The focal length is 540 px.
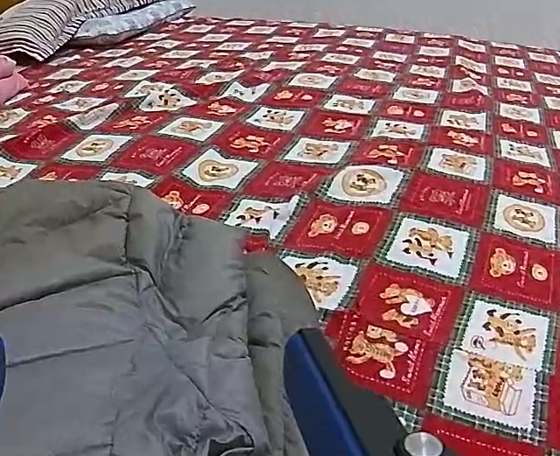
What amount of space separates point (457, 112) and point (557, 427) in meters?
0.61

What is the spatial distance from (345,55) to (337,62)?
0.06 metres

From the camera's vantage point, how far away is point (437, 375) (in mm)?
381

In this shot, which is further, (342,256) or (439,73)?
(439,73)

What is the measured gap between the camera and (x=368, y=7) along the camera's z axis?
7.270ft

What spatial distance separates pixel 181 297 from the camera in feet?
1.05

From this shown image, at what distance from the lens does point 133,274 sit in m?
0.33

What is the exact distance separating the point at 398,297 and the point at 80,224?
0.891ft

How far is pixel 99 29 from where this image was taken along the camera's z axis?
1.27 meters

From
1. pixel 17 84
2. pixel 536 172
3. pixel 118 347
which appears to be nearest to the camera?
pixel 118 347

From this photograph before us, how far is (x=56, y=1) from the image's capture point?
1.27 metres

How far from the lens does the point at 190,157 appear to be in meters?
0.69

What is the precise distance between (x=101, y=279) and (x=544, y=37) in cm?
224.7

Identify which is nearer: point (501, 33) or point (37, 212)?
point (37, 212)

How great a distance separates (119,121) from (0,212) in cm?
47.4

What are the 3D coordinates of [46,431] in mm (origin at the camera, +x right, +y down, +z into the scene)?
(-100, 94, 214)

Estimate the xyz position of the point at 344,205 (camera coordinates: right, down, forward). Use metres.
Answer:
(0.071, -0.024, 0.586)

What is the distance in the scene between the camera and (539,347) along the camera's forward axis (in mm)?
400

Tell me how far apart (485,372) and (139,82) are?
829mm

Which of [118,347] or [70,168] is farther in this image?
[70,168]

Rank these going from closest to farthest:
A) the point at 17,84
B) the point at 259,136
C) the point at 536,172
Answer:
the point at 536,172 < the point at 259,136 < the point at 17,84

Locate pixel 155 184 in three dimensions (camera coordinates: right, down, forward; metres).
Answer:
(-0.149, -0.053, 0.634)

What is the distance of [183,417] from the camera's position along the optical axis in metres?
0.23
